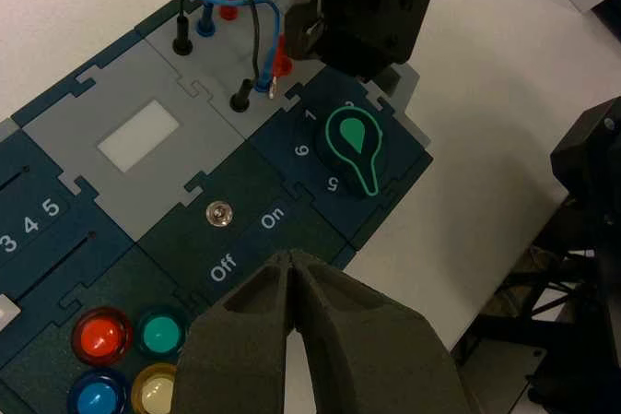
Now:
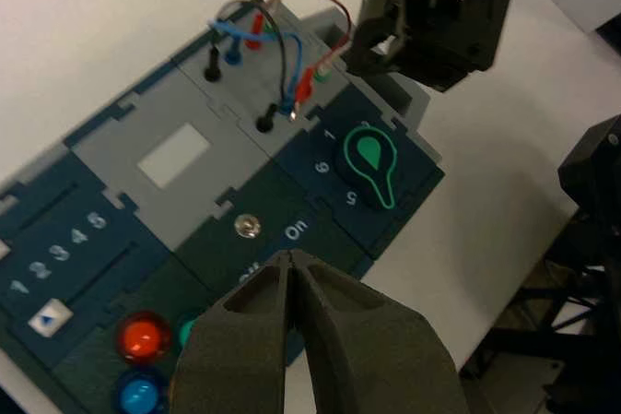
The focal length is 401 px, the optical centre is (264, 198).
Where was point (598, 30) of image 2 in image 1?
[594, 9]
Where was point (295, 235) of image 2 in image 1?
[271, 224]
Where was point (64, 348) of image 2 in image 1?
[12, 348]
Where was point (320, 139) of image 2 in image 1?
[300, 120]
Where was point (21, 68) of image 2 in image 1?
out of view
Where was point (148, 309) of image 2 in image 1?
[108, 305]
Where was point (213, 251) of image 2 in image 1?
[181, 241]
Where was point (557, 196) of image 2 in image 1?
[548, 182]
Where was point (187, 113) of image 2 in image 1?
[153, 89]
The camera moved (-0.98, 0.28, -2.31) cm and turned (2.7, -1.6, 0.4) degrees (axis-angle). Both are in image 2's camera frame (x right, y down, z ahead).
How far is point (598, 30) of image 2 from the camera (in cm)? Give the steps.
Match in image 1: (594, 9)
Lens distortion: small
Without the rotation = (594, 9) rotated by (-2.7, 1.6, -0.4) degrees = (605, 25)
Disparity in x = 605 − 598 = 7 px, too small to triangulate
Depth ≈ 53.5 cm
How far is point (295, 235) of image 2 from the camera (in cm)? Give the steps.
Match in image 1: (271, 224)
Lens distortion: small
Without the rotation = (271, 224) rotated by (-2.7, 1.6, -0.4) degrees = (283, 243)
Disparity in x = 283 − 295 = -12 px
Pixels from centre = 283 − 264 = 19 px
Depth = (focal length × move right − pixels from centre × move ahead) ÷ disparity = (401 × (-0.98) − 19 × (-2.31)) ÷ (-12) = (-392.98 − (-43.89)) ÷ (-12) = -349.09 ÷ (-12) = 29.1 cm
